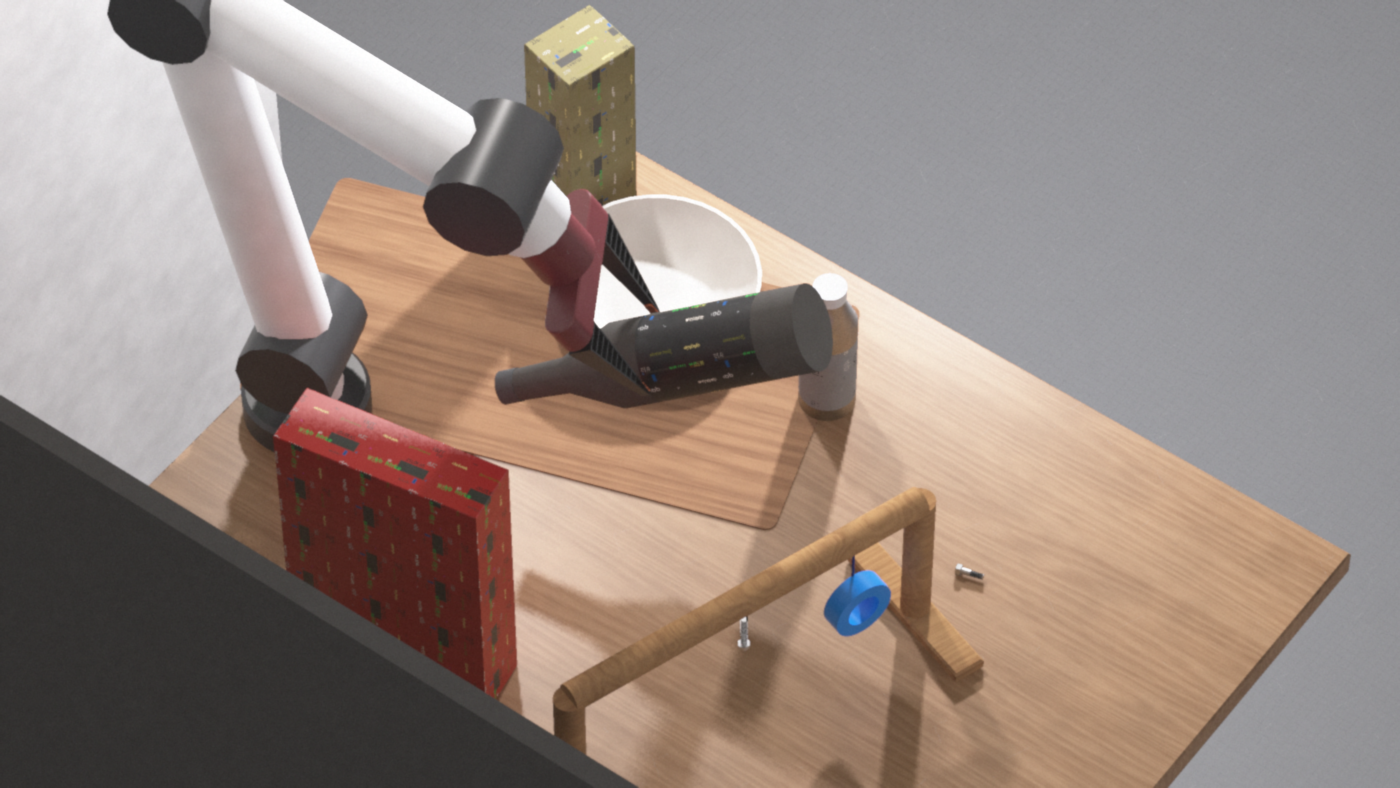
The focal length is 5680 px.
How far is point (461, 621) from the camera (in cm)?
478.3
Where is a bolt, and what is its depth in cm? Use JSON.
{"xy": [744, 641], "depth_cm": 479.5}
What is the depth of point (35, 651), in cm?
475.2
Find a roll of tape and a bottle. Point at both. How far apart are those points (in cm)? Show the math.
Roll of tape: pixel (857, 603), depth ≈ 482.7 cm
Bottle: pixel (693, 350), depth ≈ 479.6 cm
Offset in the image plane ≈ 25.6 cm
Depth offset = 482.7 − 479.6 = 3.1 cm
Distance = √(offset in the image plane² + depth offset²) = √(25.6² + 3.1²) = 25.8 cm
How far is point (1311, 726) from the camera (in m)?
5.87
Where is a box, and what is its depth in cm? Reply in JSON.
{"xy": [587, 103], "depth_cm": 507.8}
